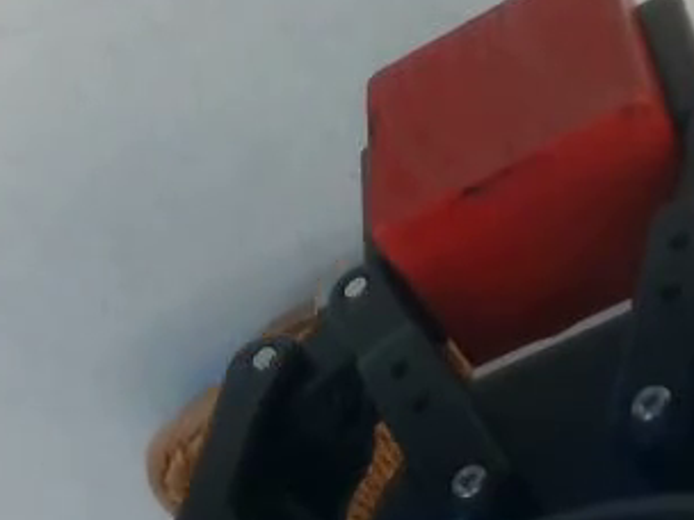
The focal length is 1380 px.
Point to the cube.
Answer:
[498, 137]

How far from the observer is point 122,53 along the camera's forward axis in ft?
1.464

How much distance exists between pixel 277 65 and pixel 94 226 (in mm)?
97

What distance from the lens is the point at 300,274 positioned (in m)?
0.507

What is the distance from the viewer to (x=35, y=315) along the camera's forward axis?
52.6cm

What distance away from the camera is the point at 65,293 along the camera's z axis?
518 mm

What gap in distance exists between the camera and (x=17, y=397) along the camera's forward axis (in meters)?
0.558

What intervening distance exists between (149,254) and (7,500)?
164 millimetres

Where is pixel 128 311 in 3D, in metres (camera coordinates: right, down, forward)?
(-0.082, 0.019, 0.523)

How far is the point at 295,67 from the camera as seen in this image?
447 mm

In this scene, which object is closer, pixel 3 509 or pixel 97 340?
pixel 97 340

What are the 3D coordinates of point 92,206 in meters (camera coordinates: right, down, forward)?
(-0.089, -0.019, 0.489)

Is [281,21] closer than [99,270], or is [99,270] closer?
[281,21]

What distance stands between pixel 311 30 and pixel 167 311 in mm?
136

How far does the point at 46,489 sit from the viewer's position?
59.6 cm

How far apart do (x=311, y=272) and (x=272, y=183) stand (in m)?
0.043

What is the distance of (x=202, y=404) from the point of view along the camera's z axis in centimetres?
46.8
